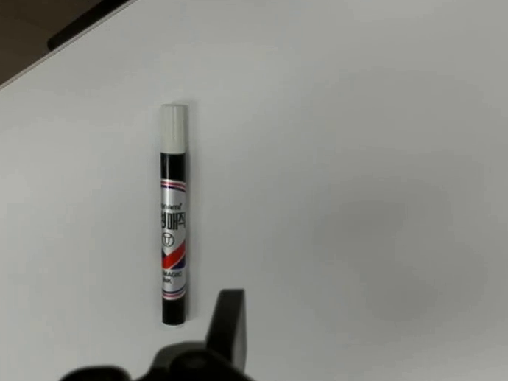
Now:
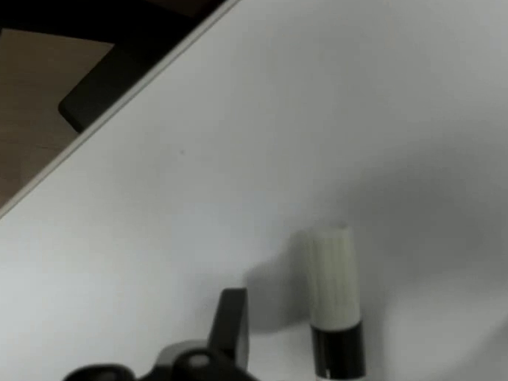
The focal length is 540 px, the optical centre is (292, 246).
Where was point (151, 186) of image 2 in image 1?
[92, 71]
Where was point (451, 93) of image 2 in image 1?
[233, 50]
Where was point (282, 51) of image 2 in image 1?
[159, 17]
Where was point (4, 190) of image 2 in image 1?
out of view
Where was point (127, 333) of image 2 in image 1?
[70, 146]
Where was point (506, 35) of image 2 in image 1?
[258, 28]
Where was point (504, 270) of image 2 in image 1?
[255, 140]
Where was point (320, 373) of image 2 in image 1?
[160, 174]
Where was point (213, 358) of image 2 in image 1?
on the gripper
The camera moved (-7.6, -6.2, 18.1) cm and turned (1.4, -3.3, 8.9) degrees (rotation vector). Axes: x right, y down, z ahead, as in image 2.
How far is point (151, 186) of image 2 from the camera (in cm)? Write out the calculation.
Match in image 1: (92, 71)
Lens distortion: small
With the camera's turn undone = (92, 71) rotated by (-1.4, 3.3, -8.9) degrees = (105, 119)
Shift in y = 119 - 186 = -67 px
Pixels from centre = 119 - 246 = -127 px
Depth = (focal length · move down - pixels from centre · move ahead) / shift = (540 · (-6.2) - (-127) · 18.1) / (-67) = (-3348 - (-2298.7)) / (-67) = -1049.3 / (-67) = 15.7 cm
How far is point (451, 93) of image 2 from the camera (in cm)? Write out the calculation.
Match in image 1: (233, 50)
Lens distortion: small
With the camera's turn undone = (233, 50) rotated by (-1.4, 3.3, -8.9) degrees = (236, 75)
Shift in x = 236 - 451 = -215 px
Pixels from centre = 236 - 292 = -56 px
Depth = (focal length · move right - pixels from centre · move ahead) / shift = (540 · (-7.6) - (-56) · 18.1) / (-215) = (-4104 - (-1013.6)) / (-215) = -3090.4 / (-215) = 14.4 cm
